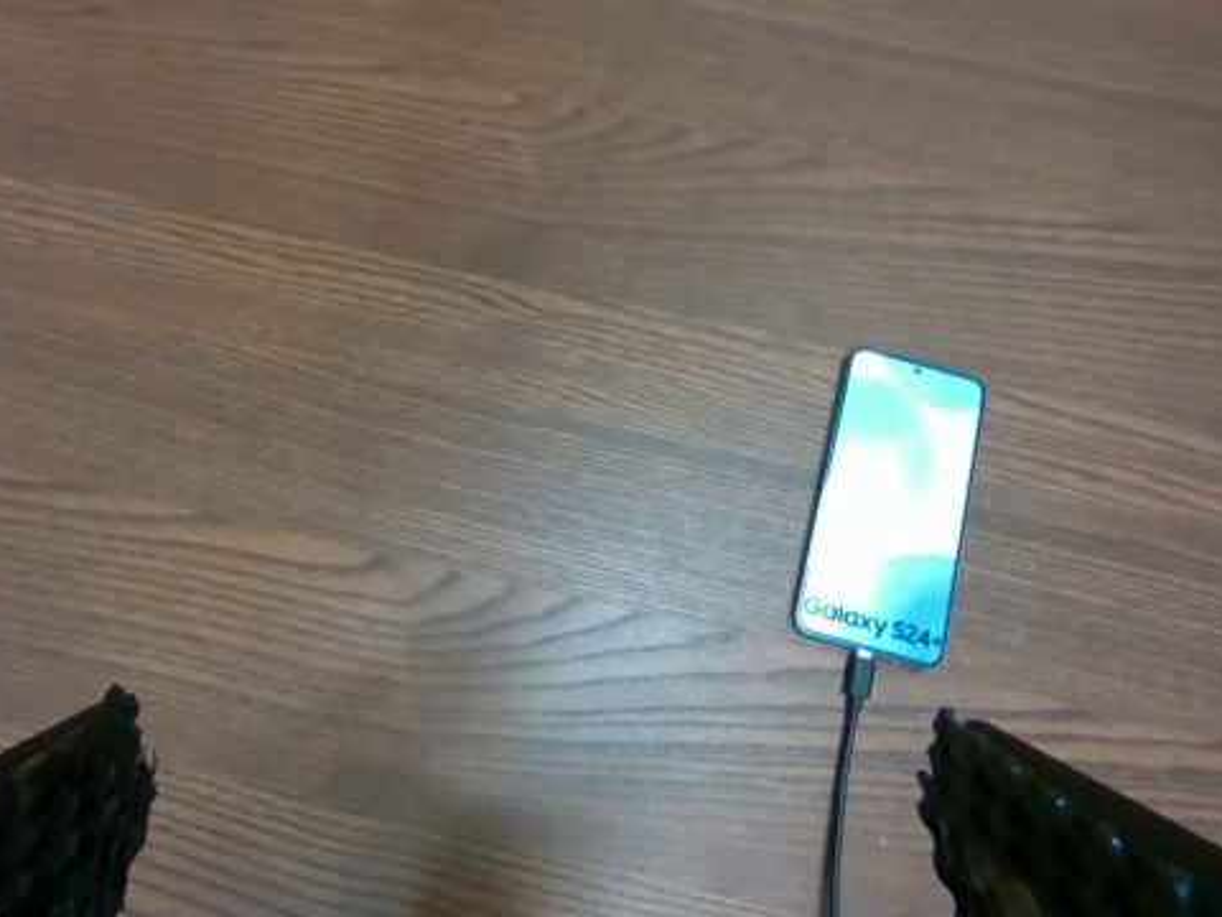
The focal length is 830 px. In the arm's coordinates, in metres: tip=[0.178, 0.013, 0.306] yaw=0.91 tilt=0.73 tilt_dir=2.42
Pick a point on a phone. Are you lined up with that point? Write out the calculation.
Phone: pixel (902, 454)
Where the gripper would land if lowered straight down: (503, 705)
Gap right in the image ≈ 0.206 m
Gap up in the image ≈ 0.127 m
Image right, in the arm's axes = (cos(yaw), sin(yaw)) = (cos(0.91), sin(0.91)) = (0.614, 0.790)
Image up, in the arm's axes = (-sin(yaw), cos(yaw)) = (-0.790, 0.614)
Move = gap right × image right + gap up × image up = 0.206 × (0.614, 0.790) + 0.127 × (-0.790, 0.614) = (0.026, 0.241) m
New position = tip + move = (0.178, 0.013) + (0.026, 0.241) = (0.204, 0.254) m
Distance to move = √(0.026² + 0.241²) = 0.242 m
Lined up (within 0.02 m)? 0.242 ≥ 0.02, so no
